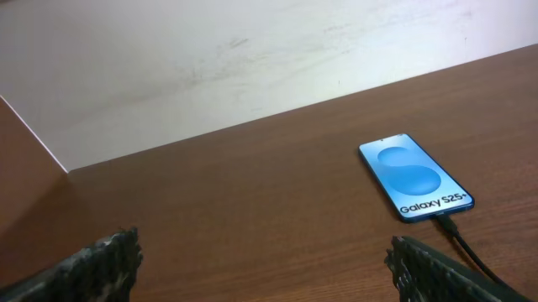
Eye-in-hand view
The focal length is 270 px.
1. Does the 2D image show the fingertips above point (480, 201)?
No.
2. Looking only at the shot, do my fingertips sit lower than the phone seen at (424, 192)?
Yes.
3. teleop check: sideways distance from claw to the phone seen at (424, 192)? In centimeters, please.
To line the gripper up with the phone seen at (424, 192), it needs to move 18 centimeters to the right.
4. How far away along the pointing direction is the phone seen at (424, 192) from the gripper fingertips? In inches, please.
Projected onto the approach axis, the distance from the fingertips to the phone seen at (424, 192) comes to 7 inches.
